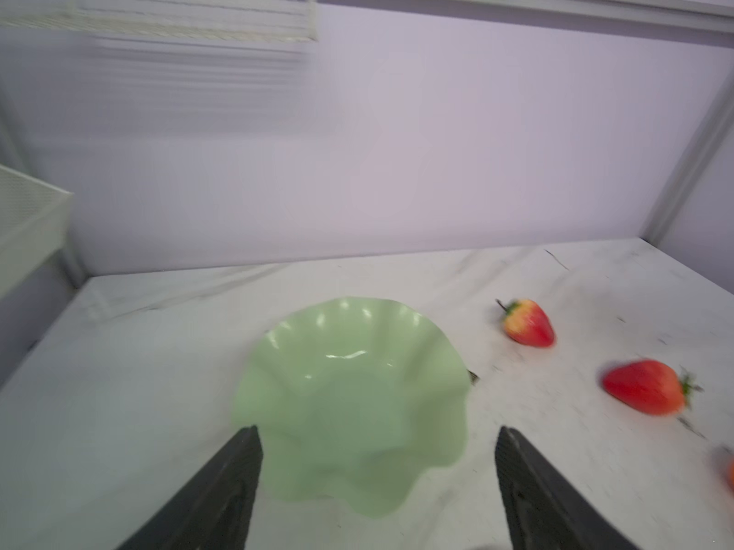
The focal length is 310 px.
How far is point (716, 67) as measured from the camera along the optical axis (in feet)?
1.765

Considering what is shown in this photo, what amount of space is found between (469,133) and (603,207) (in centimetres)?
38.8

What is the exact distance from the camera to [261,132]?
47.9cm

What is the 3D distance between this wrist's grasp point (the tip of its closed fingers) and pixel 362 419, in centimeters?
26.2

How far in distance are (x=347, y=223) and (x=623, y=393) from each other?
467 millimetres

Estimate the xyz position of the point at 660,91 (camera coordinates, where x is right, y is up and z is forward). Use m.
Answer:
(0.550, 0.320, 0.546)

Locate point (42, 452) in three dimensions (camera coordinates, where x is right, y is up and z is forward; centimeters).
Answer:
(-30.7, -15.7, 31.1)

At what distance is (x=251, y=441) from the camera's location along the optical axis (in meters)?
0.089

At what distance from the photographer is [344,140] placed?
1.651 ft

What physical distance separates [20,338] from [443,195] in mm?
654

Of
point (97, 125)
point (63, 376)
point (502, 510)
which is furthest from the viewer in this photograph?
point (97, 125)

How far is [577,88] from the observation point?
1.696ft

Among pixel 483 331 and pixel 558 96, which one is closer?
pixel 483 331

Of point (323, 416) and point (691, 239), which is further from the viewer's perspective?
point (691, 239)

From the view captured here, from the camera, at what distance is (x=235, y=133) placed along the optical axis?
1.556ft

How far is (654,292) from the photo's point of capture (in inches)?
21.19

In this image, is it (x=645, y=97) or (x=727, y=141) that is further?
(x=727, y=141)

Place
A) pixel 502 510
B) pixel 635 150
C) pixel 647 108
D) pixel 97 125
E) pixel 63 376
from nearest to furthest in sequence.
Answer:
1. pixel 502 510
2. pixel 63 376
3. pixel 97 125
4. pixel 647 108
5. pixel 635 150

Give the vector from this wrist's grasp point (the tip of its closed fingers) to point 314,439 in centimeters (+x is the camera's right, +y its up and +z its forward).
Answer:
(-5.6, -10.6, 22.4)

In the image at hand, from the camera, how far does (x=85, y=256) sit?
537 mm

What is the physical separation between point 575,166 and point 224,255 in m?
0.699

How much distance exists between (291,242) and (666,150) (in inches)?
31.24

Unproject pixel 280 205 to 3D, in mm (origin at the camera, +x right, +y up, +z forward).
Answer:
(-148, 114, 545)

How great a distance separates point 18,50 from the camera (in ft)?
1.277

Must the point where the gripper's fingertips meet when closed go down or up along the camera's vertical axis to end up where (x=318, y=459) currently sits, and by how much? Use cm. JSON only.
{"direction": "down", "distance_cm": 11.5}

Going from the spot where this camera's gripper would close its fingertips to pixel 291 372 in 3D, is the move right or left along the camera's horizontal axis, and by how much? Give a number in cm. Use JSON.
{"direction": "left", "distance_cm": 8.9}

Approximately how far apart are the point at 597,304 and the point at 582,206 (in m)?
0.254
